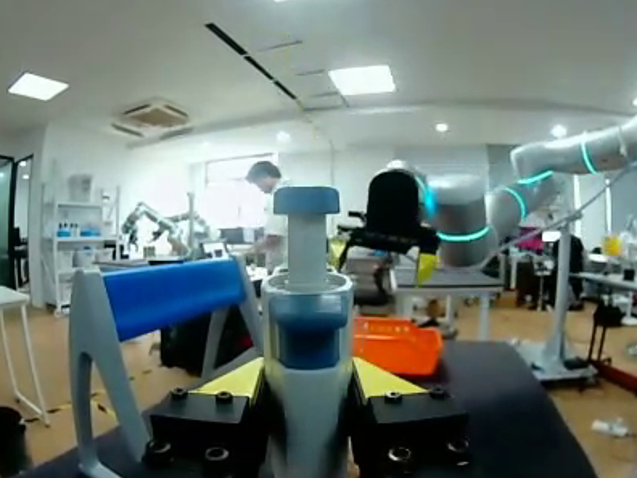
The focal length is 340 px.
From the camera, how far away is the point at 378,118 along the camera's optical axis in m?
4.161

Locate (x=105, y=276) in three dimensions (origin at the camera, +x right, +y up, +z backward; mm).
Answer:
(-200, -36, -276)

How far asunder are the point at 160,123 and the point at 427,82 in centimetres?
345.7

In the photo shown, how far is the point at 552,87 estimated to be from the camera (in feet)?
9.317

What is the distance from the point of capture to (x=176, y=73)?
2.865 meters

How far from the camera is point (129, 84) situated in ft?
9.612

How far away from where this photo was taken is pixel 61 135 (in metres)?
3.722

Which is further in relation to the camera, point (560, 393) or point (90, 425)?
point (560, 393)

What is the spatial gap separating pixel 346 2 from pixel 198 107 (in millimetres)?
2530

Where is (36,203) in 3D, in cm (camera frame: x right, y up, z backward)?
(-385.7, 47.3, -348.6)

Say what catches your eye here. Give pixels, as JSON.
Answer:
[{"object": "pipette", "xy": [309, 380]}]

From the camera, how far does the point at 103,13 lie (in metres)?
1.701

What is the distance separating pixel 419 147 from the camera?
533.3cm

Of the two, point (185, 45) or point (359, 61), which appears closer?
point (185, 45)

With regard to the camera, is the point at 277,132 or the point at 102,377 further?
the point at 277,132

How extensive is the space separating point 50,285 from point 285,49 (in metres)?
4.080

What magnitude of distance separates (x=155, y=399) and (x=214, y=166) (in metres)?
5.290

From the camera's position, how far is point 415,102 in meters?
3.784
